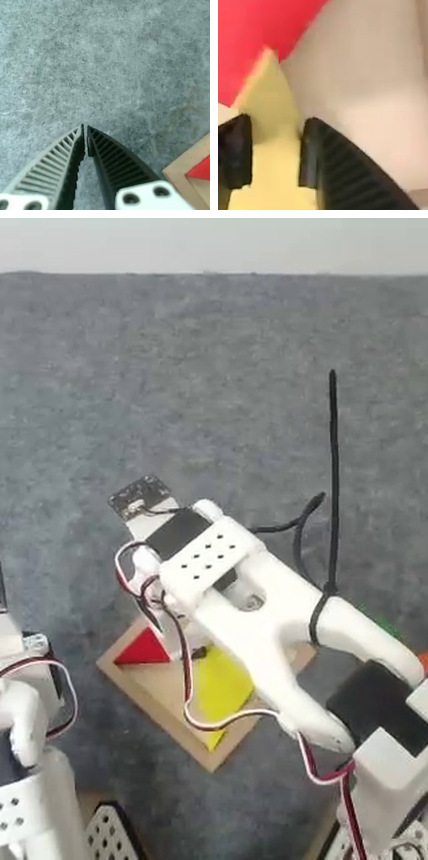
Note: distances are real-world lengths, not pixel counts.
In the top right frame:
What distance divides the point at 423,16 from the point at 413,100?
3.2 cm

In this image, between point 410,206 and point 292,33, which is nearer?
point 410,206

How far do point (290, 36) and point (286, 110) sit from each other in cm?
2.3

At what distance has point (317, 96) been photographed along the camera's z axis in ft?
0.49

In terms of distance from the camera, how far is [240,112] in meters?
0.14

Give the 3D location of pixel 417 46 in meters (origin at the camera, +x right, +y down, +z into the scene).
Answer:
(0.028, -0.017, 0.140)

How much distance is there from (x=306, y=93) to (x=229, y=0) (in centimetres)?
4.2

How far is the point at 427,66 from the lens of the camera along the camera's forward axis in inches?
5.61

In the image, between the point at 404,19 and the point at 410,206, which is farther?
the point at 404,19

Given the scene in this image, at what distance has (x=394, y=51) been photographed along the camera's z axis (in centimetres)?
14.0

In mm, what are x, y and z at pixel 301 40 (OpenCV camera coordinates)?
(-6, -19, 135)

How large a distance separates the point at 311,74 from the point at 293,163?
2.9 centimetres

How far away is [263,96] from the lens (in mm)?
133

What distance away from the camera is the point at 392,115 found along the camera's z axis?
156 mm

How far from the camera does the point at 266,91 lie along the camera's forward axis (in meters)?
0.13

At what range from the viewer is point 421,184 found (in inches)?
7.00

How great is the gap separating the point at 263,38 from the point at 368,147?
59 mm

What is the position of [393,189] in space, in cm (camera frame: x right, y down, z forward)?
(1.5, 1.8, 10.4)

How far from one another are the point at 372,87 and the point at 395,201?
54mm

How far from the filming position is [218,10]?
0.395 feet

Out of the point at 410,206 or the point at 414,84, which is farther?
the point at 414,84
